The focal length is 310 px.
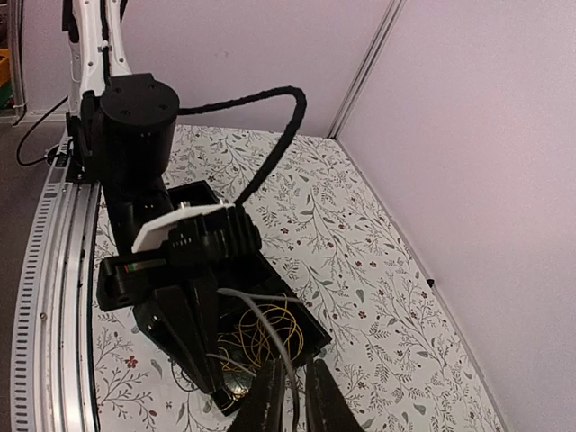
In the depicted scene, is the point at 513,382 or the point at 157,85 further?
the point at 513,382

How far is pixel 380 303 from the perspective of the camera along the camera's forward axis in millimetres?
588

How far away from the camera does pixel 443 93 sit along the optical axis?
2.171 ft

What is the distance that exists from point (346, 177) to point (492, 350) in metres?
0.609

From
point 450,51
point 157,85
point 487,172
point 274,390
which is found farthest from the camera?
point 450,51

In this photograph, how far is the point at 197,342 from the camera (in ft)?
0.594

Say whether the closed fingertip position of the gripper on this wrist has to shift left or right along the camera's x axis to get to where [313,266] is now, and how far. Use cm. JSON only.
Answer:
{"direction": "right", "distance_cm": 4.7}

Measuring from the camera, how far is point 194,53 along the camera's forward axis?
0.716 meters

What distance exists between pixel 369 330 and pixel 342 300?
0.261ft

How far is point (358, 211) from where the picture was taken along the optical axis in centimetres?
78.7

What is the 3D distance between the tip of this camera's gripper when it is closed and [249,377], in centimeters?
36.9

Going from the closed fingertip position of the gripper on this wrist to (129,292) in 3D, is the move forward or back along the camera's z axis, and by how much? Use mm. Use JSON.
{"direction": "forward", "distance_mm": 70}

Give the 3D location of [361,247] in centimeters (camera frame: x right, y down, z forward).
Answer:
(16.6, 7.8, 68.9)

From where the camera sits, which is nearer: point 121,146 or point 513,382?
point 121,146

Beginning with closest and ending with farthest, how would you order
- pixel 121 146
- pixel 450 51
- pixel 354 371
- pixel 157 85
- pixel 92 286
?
1. pixel 121 146
2. pixel 157 85
3. pixel 92 286
4. pixel 354 371
5. pixel 450 51

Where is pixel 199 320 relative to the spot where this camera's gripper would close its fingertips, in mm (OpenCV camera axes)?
(-61, 19, 97)

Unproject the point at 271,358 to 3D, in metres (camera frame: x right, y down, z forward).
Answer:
(-0.027, 0.221, 0.432)

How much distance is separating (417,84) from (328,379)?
83.6 cm

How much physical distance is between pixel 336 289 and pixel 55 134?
76.9cm

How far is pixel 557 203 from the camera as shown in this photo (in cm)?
42.5

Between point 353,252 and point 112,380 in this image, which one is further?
point 353,252

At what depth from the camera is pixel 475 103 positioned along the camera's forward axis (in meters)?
0.581

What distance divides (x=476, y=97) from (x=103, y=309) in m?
0.761

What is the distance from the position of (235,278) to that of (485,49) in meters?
0.732

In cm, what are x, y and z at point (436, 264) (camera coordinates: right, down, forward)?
(36.7, 12.6, 70.0)

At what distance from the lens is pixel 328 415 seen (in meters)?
0.061

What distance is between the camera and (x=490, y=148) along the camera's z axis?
1.837 ft
